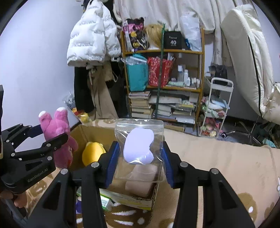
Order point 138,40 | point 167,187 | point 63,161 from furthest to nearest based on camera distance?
point 138,40
point 167,187
point 63,161

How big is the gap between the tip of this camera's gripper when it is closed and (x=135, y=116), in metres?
0.989

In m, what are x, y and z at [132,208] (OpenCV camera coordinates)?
(-0.016, 0.212, 0.181)

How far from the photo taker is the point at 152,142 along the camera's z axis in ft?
0.348

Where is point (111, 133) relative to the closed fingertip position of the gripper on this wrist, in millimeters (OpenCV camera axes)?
(-73, 7, 139)

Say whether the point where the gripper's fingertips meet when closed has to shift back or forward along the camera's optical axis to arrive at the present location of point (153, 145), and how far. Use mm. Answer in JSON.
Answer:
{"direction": "back", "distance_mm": 19}

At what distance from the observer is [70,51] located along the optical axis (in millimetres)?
513

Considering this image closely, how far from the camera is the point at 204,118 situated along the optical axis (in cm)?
74.7

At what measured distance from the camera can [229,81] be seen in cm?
52.8

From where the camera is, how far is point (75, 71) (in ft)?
2.632

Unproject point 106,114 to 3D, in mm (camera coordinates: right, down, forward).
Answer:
(-349, -24, 1099)

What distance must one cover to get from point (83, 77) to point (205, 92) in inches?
43.30

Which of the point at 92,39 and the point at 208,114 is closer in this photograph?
the point at 92,39

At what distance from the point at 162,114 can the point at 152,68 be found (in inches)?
16.95

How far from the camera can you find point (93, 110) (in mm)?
1016

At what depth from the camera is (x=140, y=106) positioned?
1.043 meters

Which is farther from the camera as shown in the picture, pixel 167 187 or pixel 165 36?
pixel 165 36

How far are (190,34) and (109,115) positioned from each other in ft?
3.527

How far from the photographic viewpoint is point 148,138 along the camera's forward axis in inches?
4.22

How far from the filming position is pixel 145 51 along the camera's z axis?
788mm

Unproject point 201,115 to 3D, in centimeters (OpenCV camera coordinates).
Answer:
(65.5, -0.6, 100.2)

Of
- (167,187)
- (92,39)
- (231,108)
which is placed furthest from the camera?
(231,108)

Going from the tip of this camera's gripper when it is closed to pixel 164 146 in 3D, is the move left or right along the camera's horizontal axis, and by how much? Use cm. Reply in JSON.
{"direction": "right", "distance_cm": 2.5}

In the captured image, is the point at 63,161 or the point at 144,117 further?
the point at 144,117

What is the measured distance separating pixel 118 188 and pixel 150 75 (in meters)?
0.855

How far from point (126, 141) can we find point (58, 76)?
116.5cm

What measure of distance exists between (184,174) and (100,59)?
0.795 m
